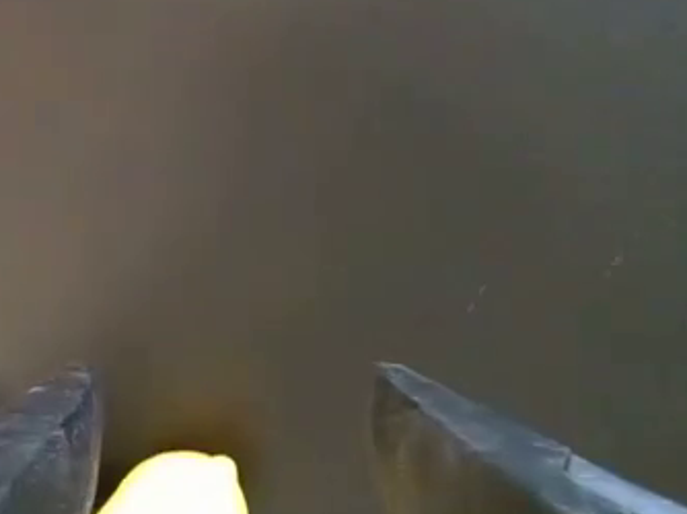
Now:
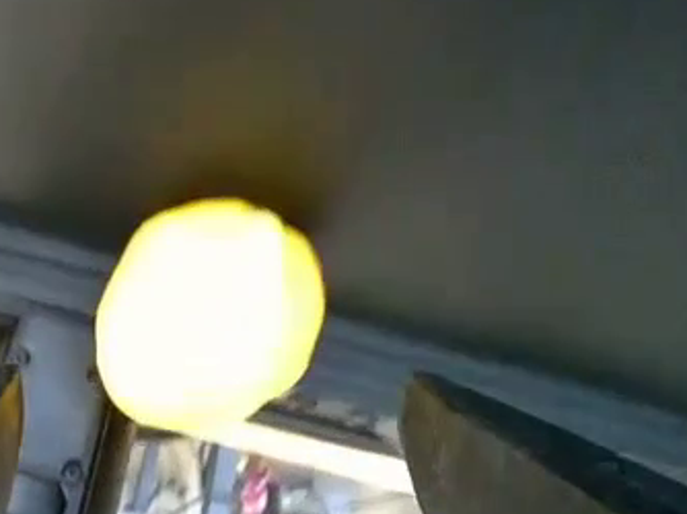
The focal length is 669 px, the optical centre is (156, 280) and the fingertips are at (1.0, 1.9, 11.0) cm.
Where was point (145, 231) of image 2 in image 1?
[137, 470]
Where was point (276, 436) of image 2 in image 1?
out of view
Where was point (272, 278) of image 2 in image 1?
[222, 502]
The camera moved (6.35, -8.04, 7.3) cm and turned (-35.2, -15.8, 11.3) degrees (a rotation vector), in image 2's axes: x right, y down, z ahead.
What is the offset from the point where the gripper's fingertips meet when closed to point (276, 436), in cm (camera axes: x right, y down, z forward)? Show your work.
Same point in image 1: out of view, so can't triangulate
Depth ≈ 25.6 cm
Right of the camera = (x - centre x) × depth / focal length = (276 - 156) × 25.6 / 669 = 4.6 cm
Down from the camera = (y - centre y) × depth / focal length = (436 - 280) × 25.6 / 669 = 6.0 cm
From the fingertips = (right, down, depth) - fingertips = (4.6, 6.0, 25.6) - (1.0, 1.9, 11.0) = (3.6, 4.1, 14.6) cm
Between the fingers? no
